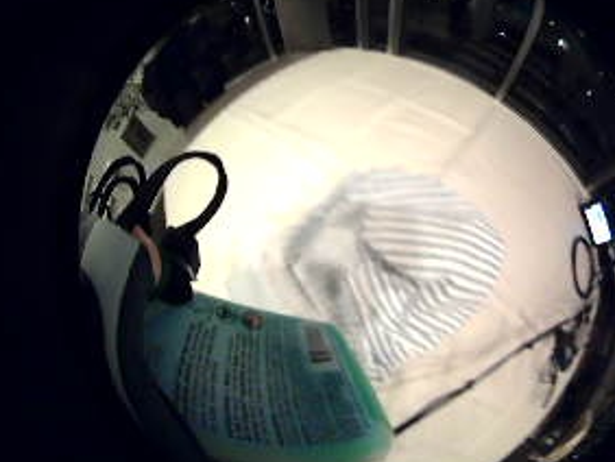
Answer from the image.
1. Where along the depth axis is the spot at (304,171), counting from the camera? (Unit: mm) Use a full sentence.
Along the camera's viewing axis, the spot at (304,171) is 297 millimetres out.
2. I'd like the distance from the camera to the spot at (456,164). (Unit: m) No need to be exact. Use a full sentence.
The spot at (456,164) has a depth from the camera of 0.21 metres.
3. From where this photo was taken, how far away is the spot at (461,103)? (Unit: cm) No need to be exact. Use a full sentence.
The spot at (461,103) has a depth from the camera of 26 centimetres.
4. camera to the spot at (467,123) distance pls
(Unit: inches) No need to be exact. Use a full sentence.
The distance between the lens and the spot at (467,123) is 9 inches.
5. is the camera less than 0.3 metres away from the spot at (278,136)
no
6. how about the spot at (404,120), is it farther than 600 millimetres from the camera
no
